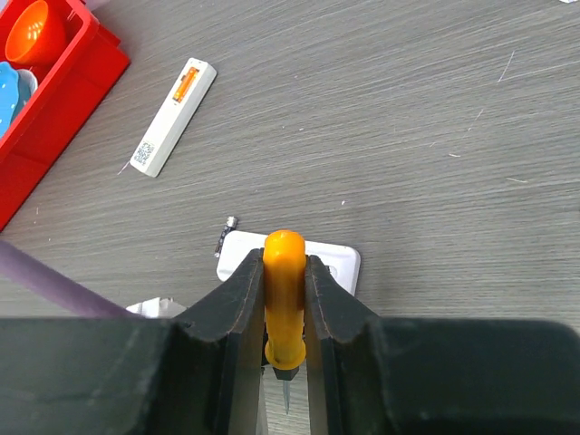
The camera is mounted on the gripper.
Operator: The screwdriver near (285, 248) to the small battery near (230, 226), how far?
A: 6.4 centimeters
B: 9.8 centimeters
C: 15.1 centimeters
D: 23.1 centimeters
Robot: D
Operator: Find the distance between the QR label and the camera.
A: 93.1 centimeters
B: 62.2 centimeters
C: 41.5 centimeters
D: 139.3 centimeters
Robot: C
Operator: how big is the white remote near (196, 77) lengthwise
A: 3.9 centimeters
B: 2.0 centimeters
C: 7.6 centimeters
D: 14.8 centimeters
Robot: D
Operator: Depth-wise, which is further back, the small battery or the screwdriver near (285, 248)?
A: the screwdriver
B: the small battery
Robot: B
